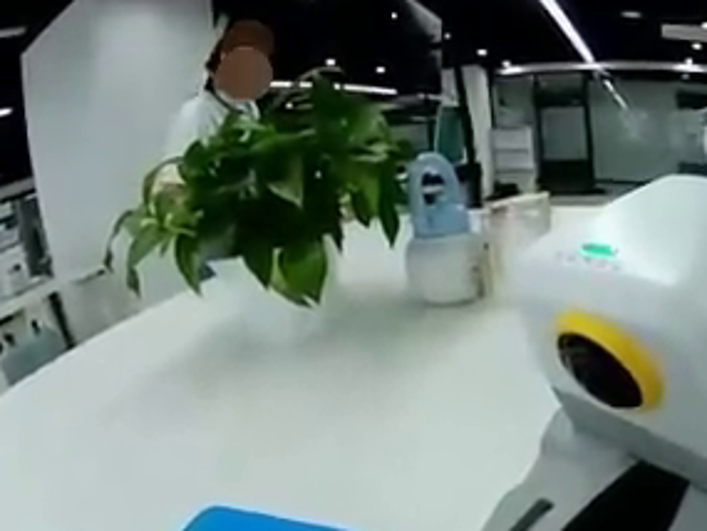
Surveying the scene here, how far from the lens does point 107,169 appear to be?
2.75 m

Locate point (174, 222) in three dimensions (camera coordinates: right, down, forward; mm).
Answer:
(-214, -61, 606)

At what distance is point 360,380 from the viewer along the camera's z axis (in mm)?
521

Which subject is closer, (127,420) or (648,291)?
(648,291)

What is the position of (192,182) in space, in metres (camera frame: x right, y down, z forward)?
(-0.196, -0.109, 0.615)

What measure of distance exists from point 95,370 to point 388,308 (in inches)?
18.70

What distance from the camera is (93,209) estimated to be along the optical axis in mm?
2835

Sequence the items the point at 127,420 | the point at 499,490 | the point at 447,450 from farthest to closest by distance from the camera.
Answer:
the point at 127,420 > the point at 447,450 > the point at 499,490

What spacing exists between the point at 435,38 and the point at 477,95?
372.4 centimetres

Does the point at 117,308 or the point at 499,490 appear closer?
the point at 499,490

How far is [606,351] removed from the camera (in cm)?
9.1

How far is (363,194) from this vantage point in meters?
0.61

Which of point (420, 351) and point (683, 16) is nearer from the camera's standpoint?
point (420, 351)

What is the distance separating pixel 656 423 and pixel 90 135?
10.512 ft

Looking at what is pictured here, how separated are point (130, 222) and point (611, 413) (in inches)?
25.52

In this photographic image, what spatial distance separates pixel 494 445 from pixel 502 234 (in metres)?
0.35

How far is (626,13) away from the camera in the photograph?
13.907 feet

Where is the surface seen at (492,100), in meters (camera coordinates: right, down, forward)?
(1.434, -1.893, 5.470)

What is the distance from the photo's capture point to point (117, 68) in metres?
2.72

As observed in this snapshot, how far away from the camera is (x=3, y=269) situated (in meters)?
2.75

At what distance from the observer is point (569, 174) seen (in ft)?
17.35

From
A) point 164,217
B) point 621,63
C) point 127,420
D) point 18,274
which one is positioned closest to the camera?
point 127,420

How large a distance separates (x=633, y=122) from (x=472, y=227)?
536.4 centimetres
